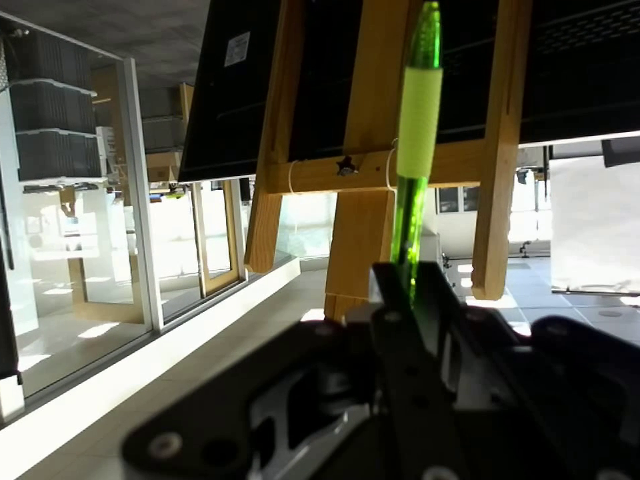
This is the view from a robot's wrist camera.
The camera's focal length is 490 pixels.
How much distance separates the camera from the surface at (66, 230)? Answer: 3688 millimetres
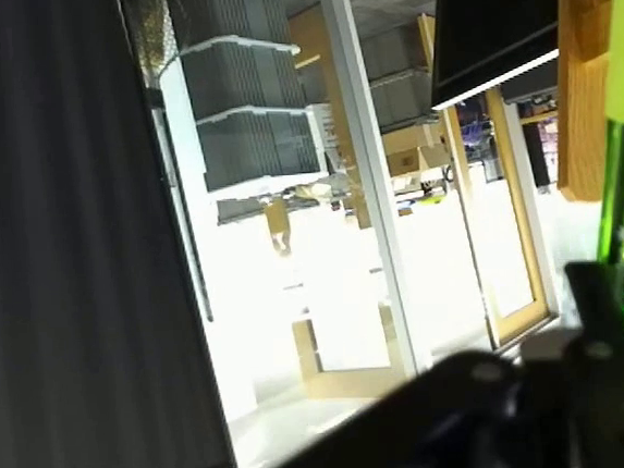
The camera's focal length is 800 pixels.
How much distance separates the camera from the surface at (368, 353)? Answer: 4426 millimetres
